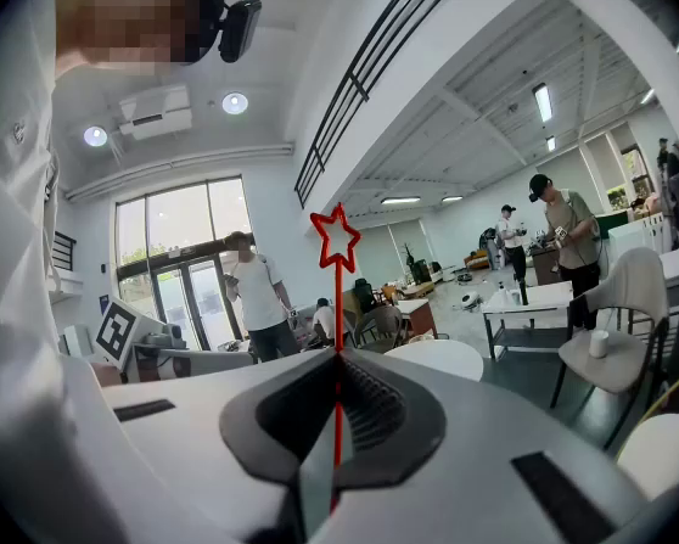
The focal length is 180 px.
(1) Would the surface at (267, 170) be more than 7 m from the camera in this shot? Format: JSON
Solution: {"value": false}
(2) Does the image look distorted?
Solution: Yes, it has a strong wide-angle fisheye distortion that bends straight lines.
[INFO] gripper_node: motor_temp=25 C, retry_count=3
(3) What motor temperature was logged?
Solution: The logged motor temperature was 25 C.
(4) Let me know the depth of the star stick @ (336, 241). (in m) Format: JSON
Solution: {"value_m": 4.90}
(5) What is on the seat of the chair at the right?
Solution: A small white cylindrical object, like a cup or a roll, is on the seat.
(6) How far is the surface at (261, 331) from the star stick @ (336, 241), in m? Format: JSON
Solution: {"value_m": 3.63}
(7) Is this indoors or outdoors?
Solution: It is indoors, in a large white room with tall glass doors and a railing overhead.
